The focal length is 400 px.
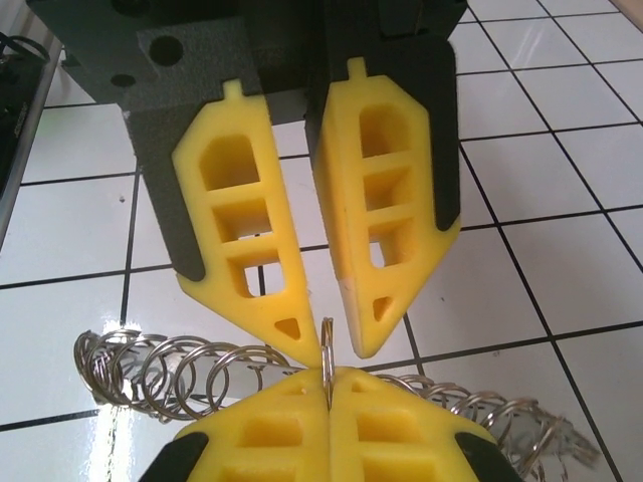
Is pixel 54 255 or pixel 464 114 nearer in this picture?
pixel 54 255

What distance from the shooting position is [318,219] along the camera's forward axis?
33.1cm

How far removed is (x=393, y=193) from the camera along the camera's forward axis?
0.311 ft

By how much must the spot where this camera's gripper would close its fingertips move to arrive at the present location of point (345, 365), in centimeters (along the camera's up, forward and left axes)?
(-4.7, 17.6, -1.4)

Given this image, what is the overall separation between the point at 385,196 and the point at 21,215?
13.64 inches

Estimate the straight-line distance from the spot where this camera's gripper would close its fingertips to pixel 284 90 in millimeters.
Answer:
80

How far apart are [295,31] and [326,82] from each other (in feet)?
0.056

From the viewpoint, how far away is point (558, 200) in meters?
0.350

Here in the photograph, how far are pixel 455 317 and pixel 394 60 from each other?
0.243 metres

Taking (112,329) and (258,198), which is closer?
(258,198)

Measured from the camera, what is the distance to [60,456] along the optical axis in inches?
9.25

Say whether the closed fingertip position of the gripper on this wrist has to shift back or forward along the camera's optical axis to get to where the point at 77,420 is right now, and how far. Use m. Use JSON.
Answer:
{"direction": "forward", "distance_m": 0.152}

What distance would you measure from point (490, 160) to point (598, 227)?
4.22 inches

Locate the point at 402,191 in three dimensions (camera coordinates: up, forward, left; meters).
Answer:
(0.012, 0.091, -0.019)

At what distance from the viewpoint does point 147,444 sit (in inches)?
9.43

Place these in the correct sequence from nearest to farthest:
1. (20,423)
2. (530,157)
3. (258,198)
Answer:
(258,198), (20,423), (530,157)

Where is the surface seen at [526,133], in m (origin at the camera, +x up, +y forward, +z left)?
(0.112, 0.394, -0.206)

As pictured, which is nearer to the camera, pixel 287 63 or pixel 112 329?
pixel 287 63

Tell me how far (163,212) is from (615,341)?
32.6 centimetres

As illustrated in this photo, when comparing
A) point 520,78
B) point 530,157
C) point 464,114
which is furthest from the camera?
point 520,78

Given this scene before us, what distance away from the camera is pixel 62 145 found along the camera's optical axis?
1.201 ft

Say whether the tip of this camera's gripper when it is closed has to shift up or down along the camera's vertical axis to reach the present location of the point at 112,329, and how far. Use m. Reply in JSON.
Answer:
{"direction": "down", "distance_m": 0.025}

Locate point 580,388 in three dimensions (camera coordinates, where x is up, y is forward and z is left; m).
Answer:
(-0.097, 0.265, -0.175)

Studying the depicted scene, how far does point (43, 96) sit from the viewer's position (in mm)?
400

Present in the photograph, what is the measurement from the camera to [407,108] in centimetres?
8.3

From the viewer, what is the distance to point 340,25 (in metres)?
0.077

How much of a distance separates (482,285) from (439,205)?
0.239 meters
